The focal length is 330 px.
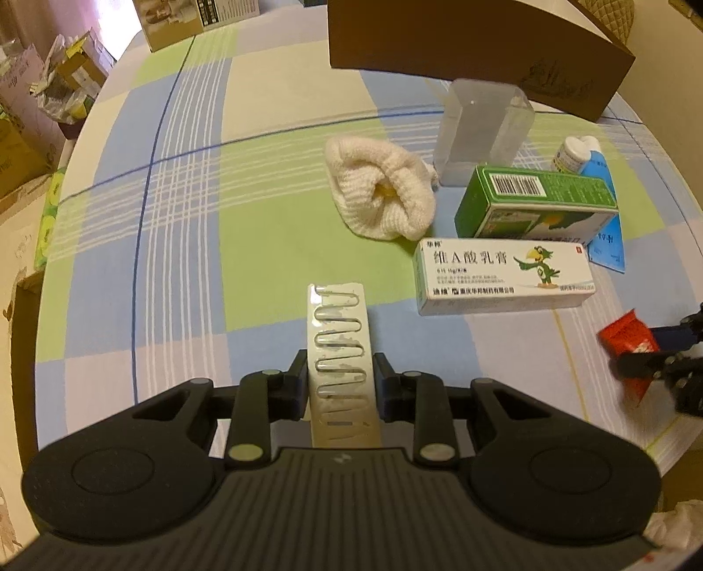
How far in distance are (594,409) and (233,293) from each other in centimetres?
26.9

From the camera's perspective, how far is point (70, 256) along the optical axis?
0.224m

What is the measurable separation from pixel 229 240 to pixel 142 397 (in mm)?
128

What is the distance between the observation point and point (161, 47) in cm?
35.9

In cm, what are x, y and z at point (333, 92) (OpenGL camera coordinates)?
(-1.0, 19.0, -29.3)

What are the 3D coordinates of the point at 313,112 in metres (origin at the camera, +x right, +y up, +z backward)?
(-0.028, 0.158, -0.281)

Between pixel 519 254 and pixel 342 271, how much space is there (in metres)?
0.117

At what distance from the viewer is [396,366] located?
0.190 meters

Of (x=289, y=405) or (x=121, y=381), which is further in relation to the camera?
(x=121, y=381)

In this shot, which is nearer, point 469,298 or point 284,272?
point 469,298

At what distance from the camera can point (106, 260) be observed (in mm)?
222

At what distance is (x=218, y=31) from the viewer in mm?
372

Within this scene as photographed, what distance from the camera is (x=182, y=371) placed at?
7.40 inches

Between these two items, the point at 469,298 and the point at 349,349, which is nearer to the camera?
the point at 349,349

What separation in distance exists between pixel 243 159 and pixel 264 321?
14.5 cm

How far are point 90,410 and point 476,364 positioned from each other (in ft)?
0.892

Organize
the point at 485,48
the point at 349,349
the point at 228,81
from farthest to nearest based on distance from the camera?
the point at 228,81
the point at 485,48
the point at 349,349

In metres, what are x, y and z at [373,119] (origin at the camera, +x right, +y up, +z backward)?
(0.028, 0.148, -0.276)

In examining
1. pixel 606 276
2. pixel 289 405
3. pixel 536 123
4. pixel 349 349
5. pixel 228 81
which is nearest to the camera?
pixel 289 405

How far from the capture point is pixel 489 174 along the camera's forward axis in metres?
0.177

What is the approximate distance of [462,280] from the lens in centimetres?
18.1

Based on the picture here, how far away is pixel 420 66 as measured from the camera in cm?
29.4

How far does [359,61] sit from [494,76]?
150 millimetres
